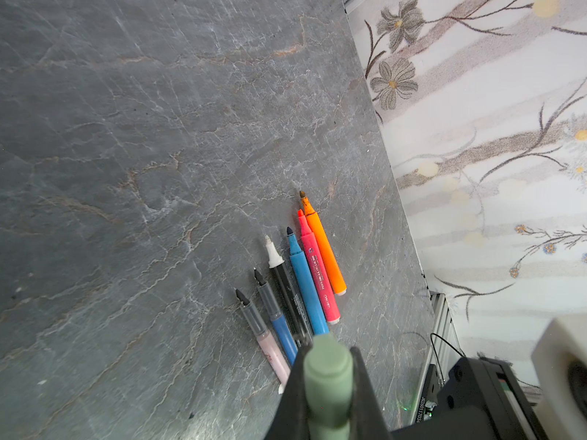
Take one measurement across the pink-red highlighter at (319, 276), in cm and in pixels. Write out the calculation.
Real size ≈ 12.1 cm
Edges: (298, 210), (335, 323)
Apparent size = √((335 − 298)² + (323 − 210)²) = 119 px
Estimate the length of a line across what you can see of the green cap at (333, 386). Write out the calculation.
Real size ≈ 1.1 cm
Edges: (305, 386), (352, 386)
Apparent size = 352 − 305 = 47 px
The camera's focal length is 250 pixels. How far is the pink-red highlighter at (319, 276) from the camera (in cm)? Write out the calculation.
Distance = focal length × real size / apparent size = 250 × 12.1 / 119 = 25.4 cm
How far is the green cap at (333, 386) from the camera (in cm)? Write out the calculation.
Distance = focal length × real size / apparent size = 250 × 1.1 / 47 = 5.9 cm
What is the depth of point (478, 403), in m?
0.124
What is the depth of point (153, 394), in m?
0.143
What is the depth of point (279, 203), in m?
0.252
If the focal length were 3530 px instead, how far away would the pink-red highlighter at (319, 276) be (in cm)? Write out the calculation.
Distance = focal length × real size / apparent size = 3530 × 12.1 / 119 = 358.9 cm
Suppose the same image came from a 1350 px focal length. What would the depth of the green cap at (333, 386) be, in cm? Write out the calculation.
Distance = focal length × real size / apparent size = 1350 × 1.1 / 47 = 31.6 cm
